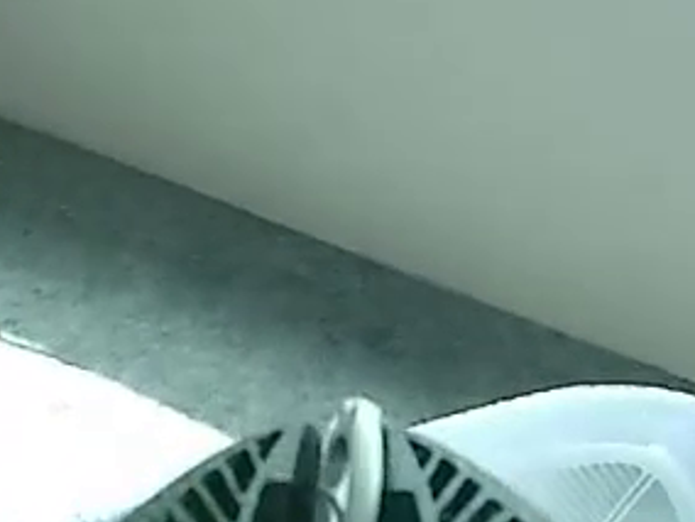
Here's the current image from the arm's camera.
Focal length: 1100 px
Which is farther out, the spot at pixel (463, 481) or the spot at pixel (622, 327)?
spot at pixel (622, 327)
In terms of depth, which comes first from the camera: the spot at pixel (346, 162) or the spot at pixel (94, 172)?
spot at pixel (346, 162)
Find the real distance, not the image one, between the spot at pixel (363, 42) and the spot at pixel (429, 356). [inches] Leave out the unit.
6.3
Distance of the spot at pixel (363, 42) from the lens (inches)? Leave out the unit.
21.4
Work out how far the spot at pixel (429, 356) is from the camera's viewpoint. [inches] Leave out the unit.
21.6
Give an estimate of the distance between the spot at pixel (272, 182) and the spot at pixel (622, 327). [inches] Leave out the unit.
8.0
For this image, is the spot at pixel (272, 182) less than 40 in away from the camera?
yes
